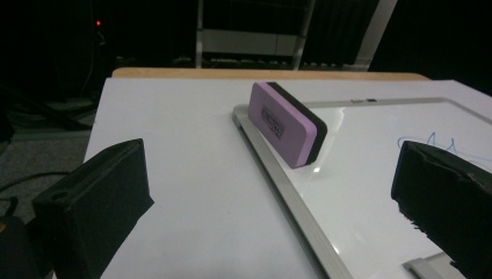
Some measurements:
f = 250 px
Prompt: how wide would u say the eraser at (291, 127) is
Give it in cm. Round it. Say it as you would aloud.
Response: six centimetres

Prompt: Along the viewing direction, how far away is the eraser at (291, 127)? Give it in cm. Round it. Say it as you would aloud.
Response: twenty-five centimetres

